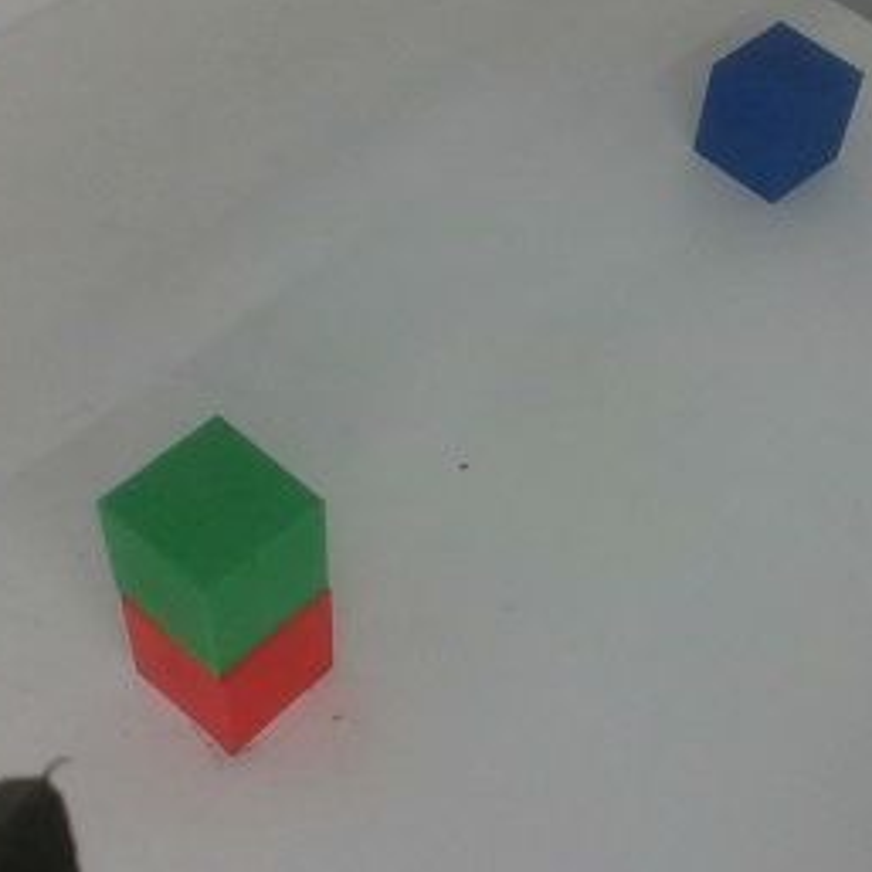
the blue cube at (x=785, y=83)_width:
6.7 centimetres
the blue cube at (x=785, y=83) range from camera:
67.9 centimetres
